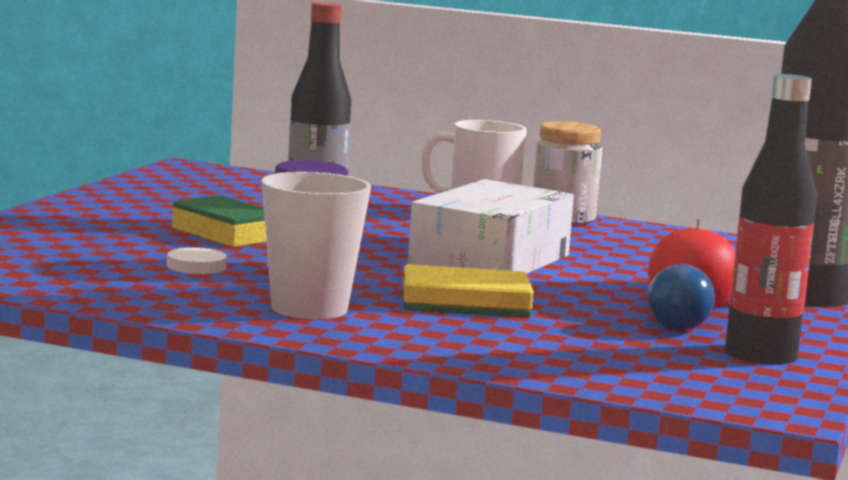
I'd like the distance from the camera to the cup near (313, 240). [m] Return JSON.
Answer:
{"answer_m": 1.47}
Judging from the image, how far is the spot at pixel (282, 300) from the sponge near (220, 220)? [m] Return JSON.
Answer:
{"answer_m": 0.25}
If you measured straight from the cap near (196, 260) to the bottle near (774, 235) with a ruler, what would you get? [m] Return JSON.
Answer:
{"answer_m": 0.52}
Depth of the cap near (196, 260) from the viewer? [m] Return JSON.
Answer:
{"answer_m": 1.62}
